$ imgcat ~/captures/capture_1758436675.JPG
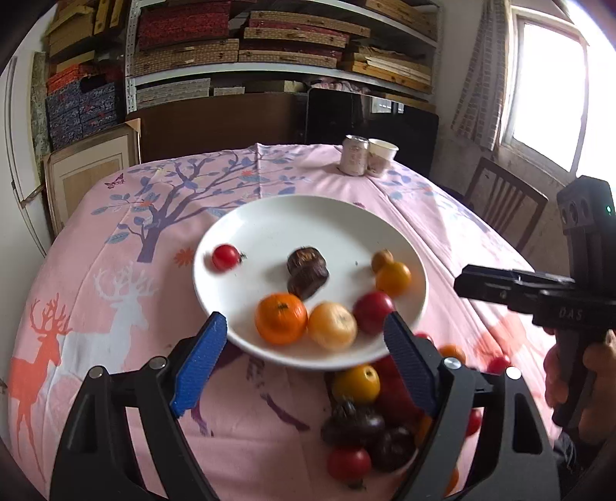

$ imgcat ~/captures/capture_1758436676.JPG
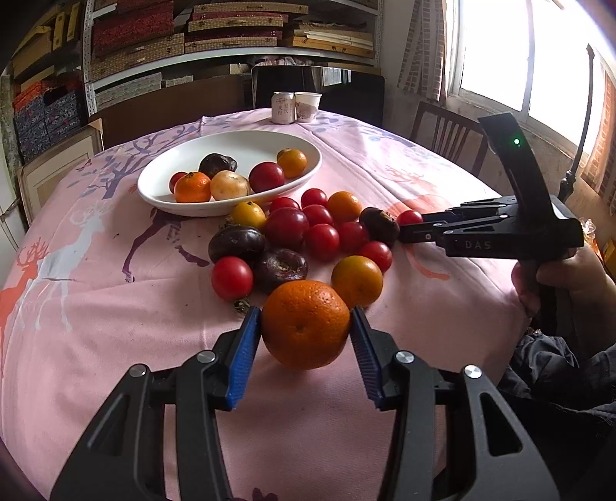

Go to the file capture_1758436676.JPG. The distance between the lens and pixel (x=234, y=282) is 6.2 inches.
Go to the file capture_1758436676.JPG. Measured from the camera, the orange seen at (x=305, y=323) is 3.9 inches away.
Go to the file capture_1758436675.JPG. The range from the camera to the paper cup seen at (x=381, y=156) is 20.1 inches.
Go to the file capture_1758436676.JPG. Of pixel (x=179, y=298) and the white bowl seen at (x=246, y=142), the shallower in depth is pixel (x=179, y=298).
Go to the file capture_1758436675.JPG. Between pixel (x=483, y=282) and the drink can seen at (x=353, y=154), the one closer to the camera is pixel (x=483, y=282).
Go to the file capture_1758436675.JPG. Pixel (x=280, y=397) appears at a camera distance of 6.6 inches.
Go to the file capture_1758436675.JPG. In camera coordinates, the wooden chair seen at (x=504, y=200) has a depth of 27.2 inches.
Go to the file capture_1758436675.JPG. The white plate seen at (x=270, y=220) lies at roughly 12.8 inches from the camera.
